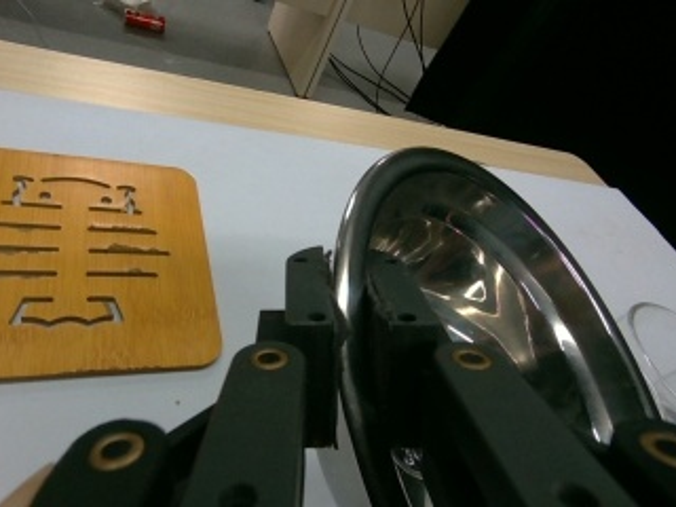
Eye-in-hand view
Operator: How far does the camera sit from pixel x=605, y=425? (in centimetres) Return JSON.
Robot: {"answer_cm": 14.2}
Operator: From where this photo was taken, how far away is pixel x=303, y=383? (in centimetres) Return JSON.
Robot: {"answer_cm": 6.6}
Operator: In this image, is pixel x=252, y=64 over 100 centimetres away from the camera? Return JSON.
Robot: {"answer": true}
